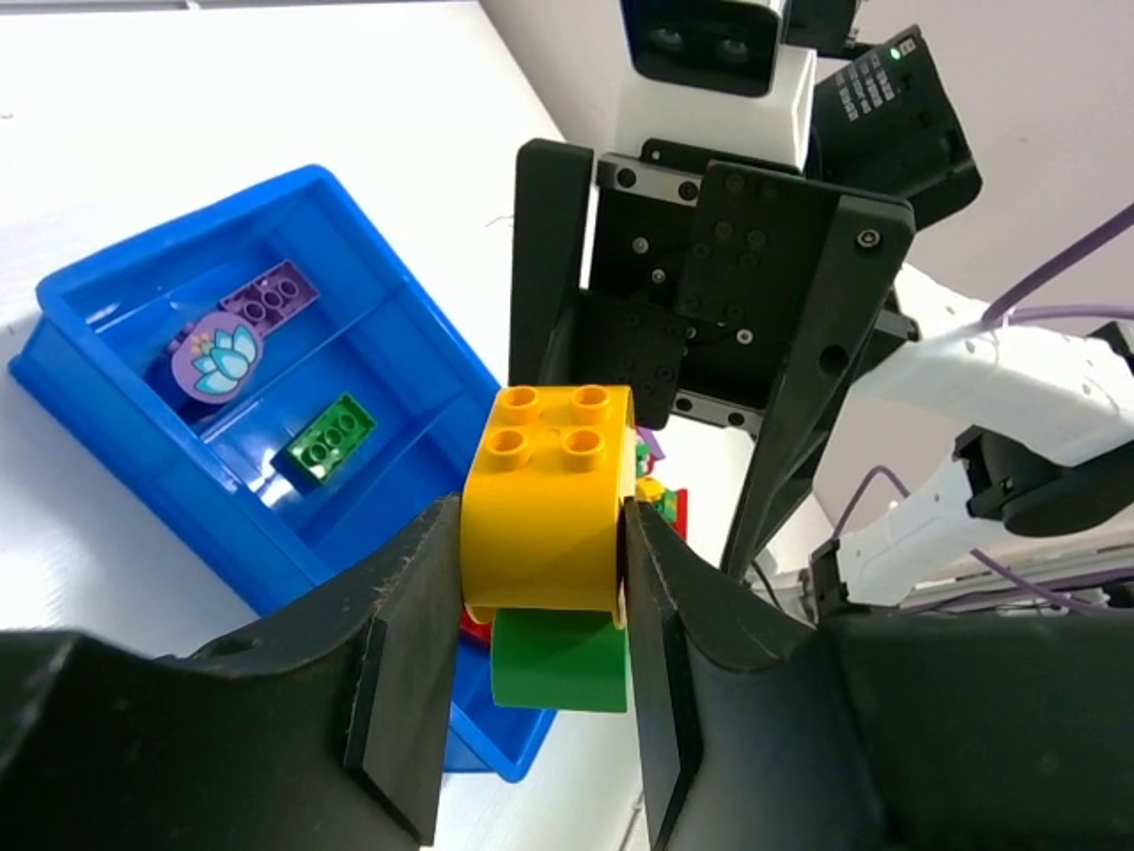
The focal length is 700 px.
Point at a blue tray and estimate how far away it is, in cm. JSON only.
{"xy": [372, 341], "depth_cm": 49.5}
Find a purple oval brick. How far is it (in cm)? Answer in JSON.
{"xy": [218, 355], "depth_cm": 39.4}
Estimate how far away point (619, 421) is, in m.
0.154
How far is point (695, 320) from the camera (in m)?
0.229
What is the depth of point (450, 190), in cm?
66.0
